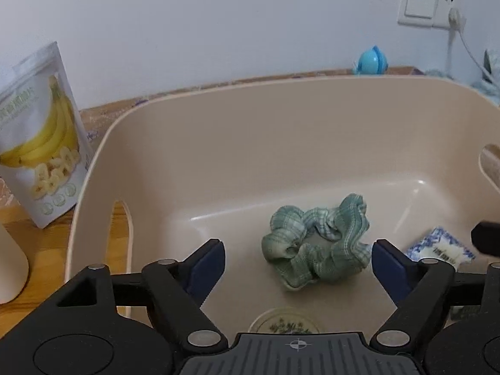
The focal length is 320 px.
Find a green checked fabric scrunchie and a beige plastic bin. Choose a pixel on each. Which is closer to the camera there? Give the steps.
Green checked fabric scrunchie: at (301, 262), depth ~ 22.1 cm
Beige plastic bin: at (198, 167), depth ~ 24.8 cm
Depths: 22.1 < 24.8
Closer to the camera: green checked fabric scrunchie
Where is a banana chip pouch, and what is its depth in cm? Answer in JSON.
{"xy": [29, 128], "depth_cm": 21.6}
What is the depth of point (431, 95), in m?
0.268
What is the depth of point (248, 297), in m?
0.222
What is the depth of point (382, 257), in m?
0.130
